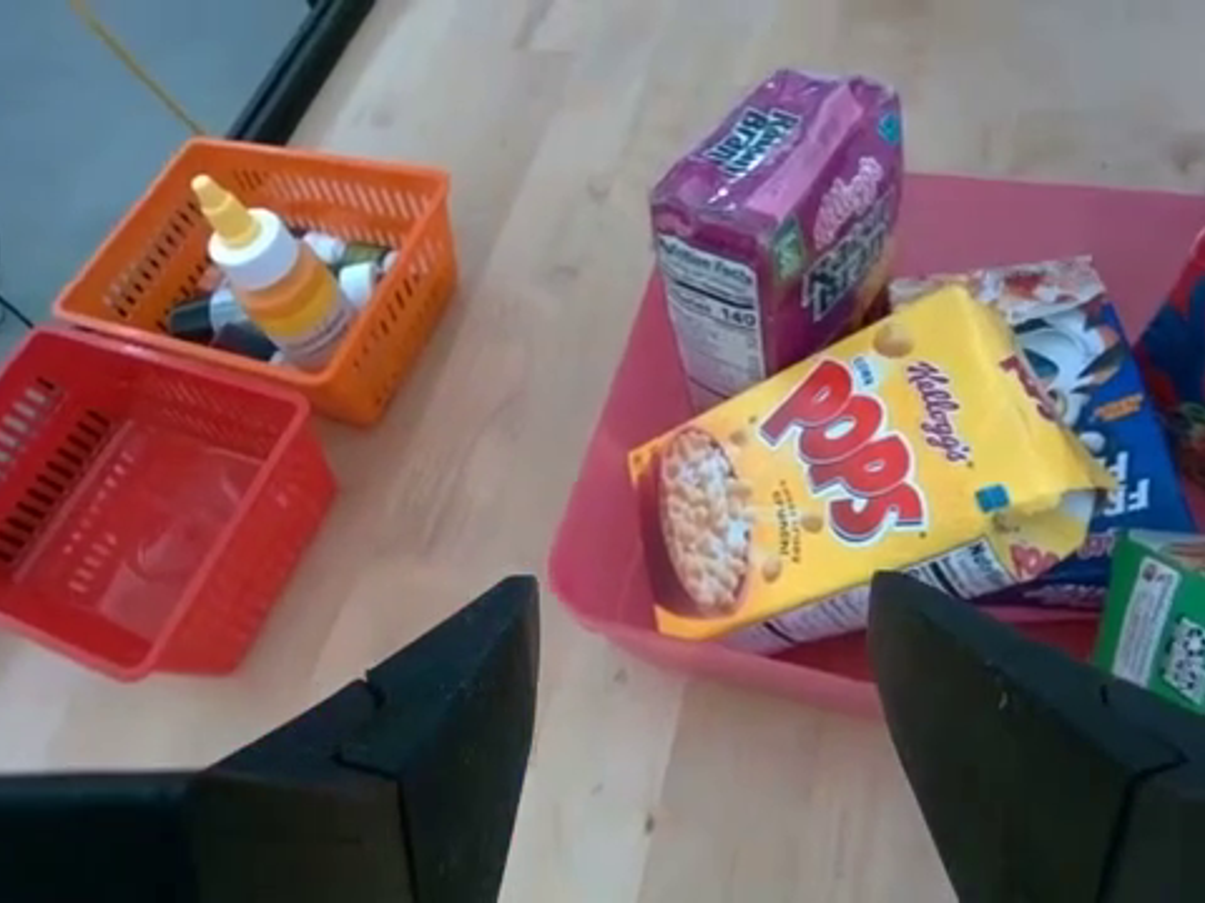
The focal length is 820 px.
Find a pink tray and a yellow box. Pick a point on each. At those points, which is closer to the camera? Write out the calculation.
Pink tray: pixel (982, 224), depth: about 29.4 cm
Yellow box: pixel (887, 462), depth: about 22.5 cm
Depths: 22.5 < 29.4
Closer to the camera: yellow box
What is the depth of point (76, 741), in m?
0.311
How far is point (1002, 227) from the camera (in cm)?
29.3
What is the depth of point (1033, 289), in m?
0.281
